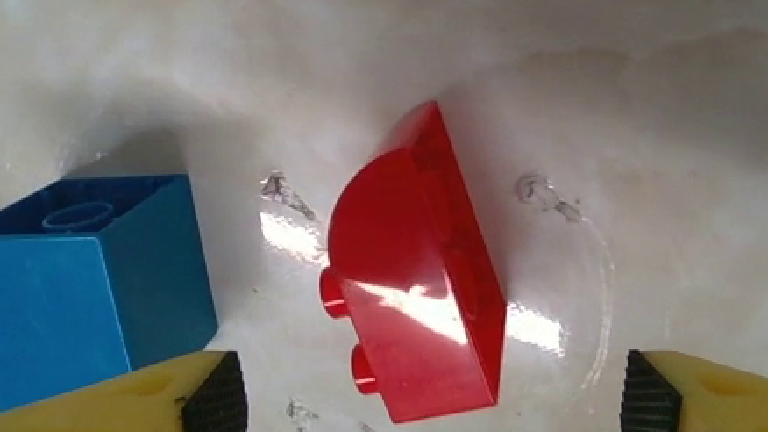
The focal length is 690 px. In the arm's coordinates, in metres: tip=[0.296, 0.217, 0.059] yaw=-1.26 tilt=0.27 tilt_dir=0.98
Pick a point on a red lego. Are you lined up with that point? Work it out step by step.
Red lego: at (416, 266)
Spot straight below the gripper: (454, 318)
Error right in the image ≈ -0.007 m
Error up in the image ≈ 0.008 m
Image right, in the arm's axes = (cos(yaw), sin(yaw)) = (cos(-1.26), sin(-1.26)) = (0.306, -0.952)
Image up, in the arm's axes = (-sin(yaw), cos(yaw)) = (0.952, 0.306)
Move = error right × image right + error up × image up = -0.007 × (0.306, -0.952) + 0.008 × (0.952, 0.306) = (0.005, 0.009) m
New position = tip + move = (0.296, 0.217) + (0.005, 0.009) = (0.301, 0.226) m
Distance to move = √(0.005² + 0.009²) = 0.010 m
Lined up (within 0.02 m)? 0.010 < 0.02, so yes
